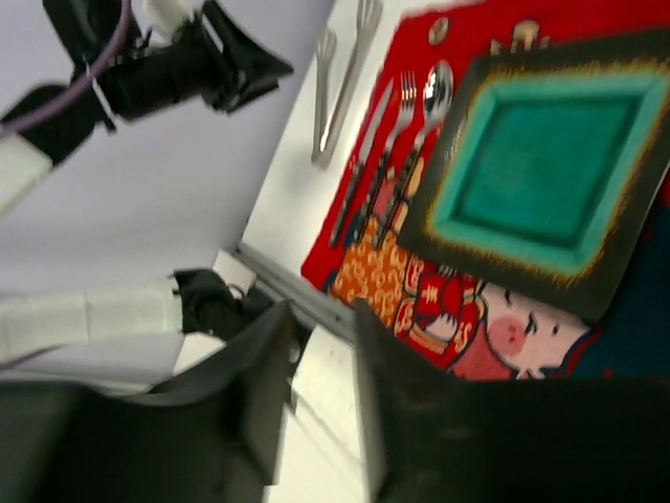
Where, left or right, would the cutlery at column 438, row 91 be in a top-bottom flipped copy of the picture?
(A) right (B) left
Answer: (A) right
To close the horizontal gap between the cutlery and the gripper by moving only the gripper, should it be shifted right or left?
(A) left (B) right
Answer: (B) right
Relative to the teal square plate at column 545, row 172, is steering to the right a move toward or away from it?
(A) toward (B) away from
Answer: (A) toward
